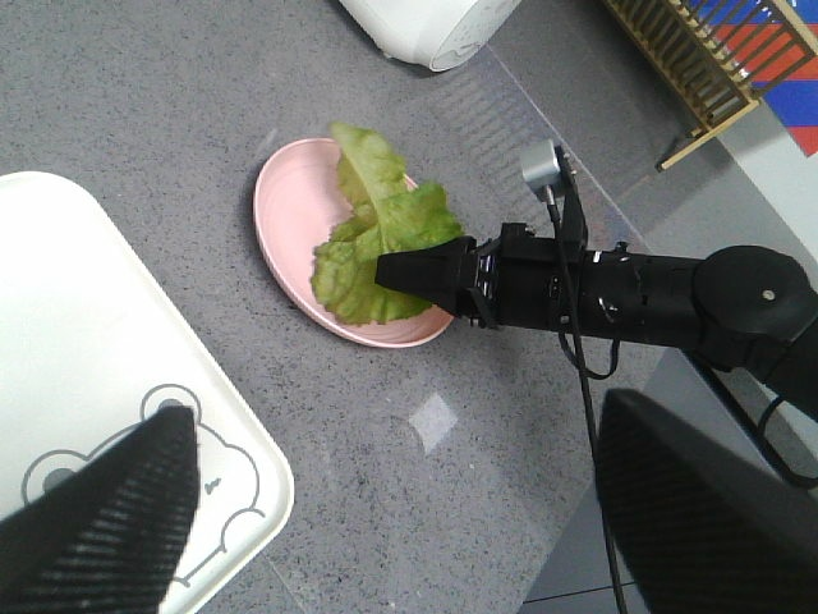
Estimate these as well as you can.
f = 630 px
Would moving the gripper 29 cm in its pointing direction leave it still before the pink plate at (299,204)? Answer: Yes.
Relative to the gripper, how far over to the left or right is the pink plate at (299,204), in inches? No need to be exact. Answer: That's 3 in to the left.
